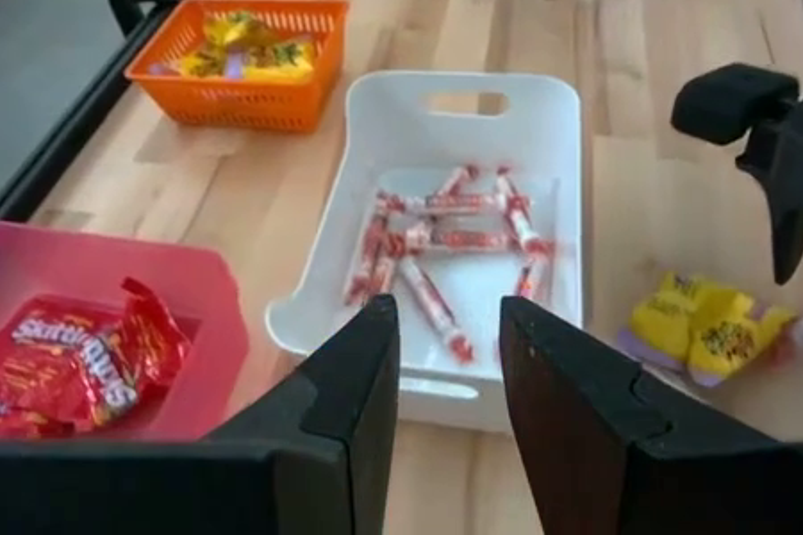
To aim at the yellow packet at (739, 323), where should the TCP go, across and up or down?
Right by 16.3 cm, down by 9.4 cm

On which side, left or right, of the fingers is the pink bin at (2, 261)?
Left

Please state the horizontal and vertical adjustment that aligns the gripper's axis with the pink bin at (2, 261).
Left by 25.6 cm, down by 9.0 cm

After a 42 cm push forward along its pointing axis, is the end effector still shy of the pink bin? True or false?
False

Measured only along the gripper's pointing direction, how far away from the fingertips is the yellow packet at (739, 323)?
16.0 cm

